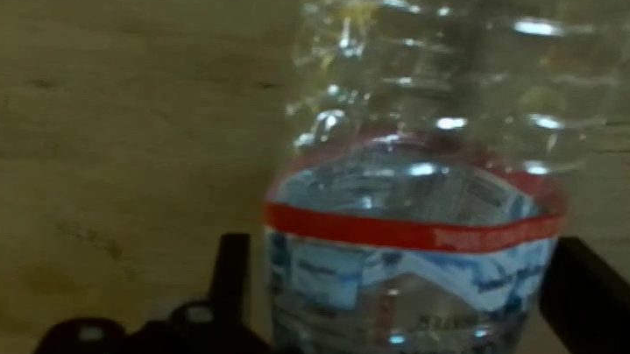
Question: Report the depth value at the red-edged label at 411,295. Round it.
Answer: About 12 centimetres

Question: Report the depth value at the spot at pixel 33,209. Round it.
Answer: About 18 centimetres

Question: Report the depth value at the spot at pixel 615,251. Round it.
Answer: About 19 centimetres

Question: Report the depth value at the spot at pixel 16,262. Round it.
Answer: About 19 centimetres

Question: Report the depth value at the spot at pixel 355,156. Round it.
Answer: About 12 centimetres

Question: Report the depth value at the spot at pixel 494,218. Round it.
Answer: About 12 centimetres

